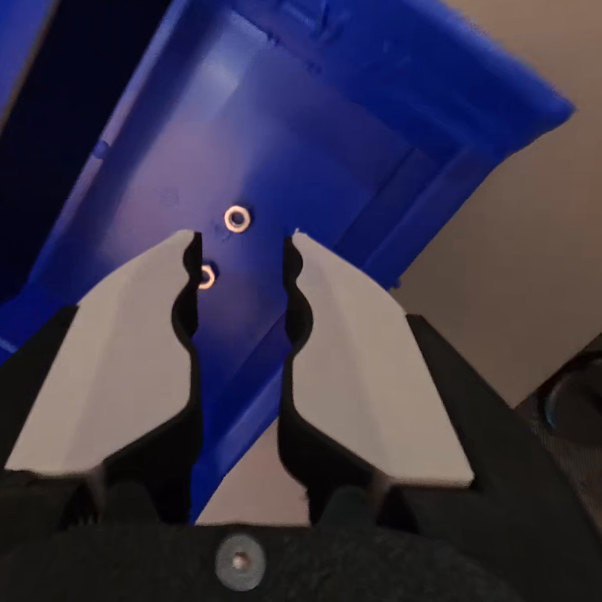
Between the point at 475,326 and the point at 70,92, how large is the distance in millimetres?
224

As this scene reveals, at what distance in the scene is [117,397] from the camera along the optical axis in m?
0.07

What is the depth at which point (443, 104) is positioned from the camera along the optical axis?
14.5 cm

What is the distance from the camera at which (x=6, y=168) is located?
138 millimetres

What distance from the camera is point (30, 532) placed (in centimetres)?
5.3

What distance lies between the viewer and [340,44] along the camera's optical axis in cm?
14.7

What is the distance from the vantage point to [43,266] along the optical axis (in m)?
0.23

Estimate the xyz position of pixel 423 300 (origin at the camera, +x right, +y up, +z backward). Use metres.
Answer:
(0.063, 0.002, -0.240)

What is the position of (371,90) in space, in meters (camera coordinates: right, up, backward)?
(0.028, 0.087, -0.173)

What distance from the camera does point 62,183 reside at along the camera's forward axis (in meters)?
0.19

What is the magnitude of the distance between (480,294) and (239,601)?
217 millimetres

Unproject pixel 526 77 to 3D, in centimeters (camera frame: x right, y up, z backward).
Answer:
(5.4, 5.6, -10.9)

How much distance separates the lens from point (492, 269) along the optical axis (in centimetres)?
23.3

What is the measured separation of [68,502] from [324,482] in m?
0.04

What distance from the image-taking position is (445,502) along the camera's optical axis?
0.215 ft
